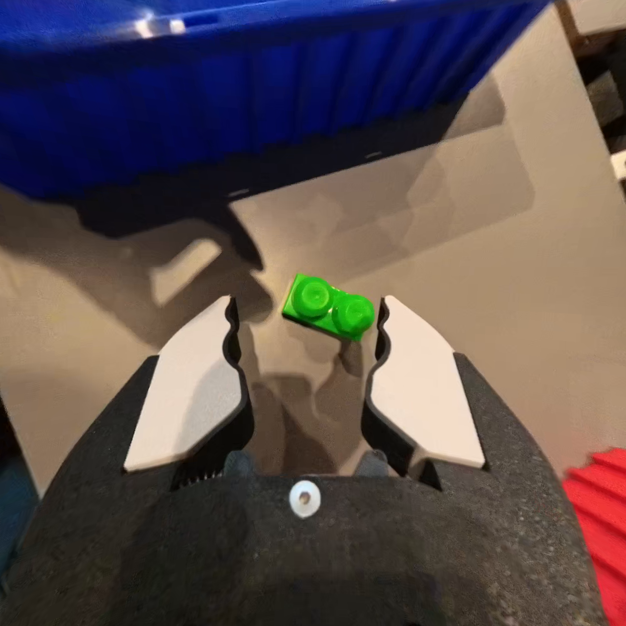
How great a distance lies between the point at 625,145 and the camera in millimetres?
345

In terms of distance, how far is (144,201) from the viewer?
19.3 cm

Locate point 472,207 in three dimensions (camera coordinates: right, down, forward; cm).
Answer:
(15.1, -10.0, 24.9)

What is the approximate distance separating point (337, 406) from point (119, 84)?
23.1 centimetres

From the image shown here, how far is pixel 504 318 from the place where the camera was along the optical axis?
0.814ft

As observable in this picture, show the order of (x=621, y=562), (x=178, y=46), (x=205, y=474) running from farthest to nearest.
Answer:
(x=621, y=562), (x=178, y=46), (x=205, y=474)

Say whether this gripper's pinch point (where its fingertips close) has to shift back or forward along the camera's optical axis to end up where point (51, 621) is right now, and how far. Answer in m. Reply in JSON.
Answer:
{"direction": "back", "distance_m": 0.106}

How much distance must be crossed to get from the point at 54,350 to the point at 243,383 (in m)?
0.180

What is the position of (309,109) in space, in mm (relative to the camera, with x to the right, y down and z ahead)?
(-2, -148, 191)

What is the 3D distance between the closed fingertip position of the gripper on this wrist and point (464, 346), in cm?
17.3

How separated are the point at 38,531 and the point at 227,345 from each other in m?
0.057

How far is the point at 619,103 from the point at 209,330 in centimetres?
58.7

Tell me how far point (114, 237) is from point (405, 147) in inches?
9.88

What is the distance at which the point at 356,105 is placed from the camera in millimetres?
207

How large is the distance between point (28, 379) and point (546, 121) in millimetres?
502

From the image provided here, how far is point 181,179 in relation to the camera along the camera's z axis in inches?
7.85

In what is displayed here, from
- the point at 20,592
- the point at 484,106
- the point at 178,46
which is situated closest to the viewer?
the point at 20,592

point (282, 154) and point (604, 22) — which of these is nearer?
point (282, 154)

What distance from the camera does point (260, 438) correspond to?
0.651 ft

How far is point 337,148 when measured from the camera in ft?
0.742

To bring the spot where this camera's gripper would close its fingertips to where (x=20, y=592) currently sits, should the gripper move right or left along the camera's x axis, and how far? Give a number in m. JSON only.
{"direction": "left", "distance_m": 0.045}

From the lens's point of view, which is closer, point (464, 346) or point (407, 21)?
point (407, 21)

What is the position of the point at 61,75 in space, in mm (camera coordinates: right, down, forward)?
(-100, -94, 104)

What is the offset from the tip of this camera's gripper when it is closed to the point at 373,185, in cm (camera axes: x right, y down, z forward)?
(5.5, -10.4, 8.7)

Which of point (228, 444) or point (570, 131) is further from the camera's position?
point (570, 131)

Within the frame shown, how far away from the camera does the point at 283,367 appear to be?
20.5 centimetres

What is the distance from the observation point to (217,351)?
90mm
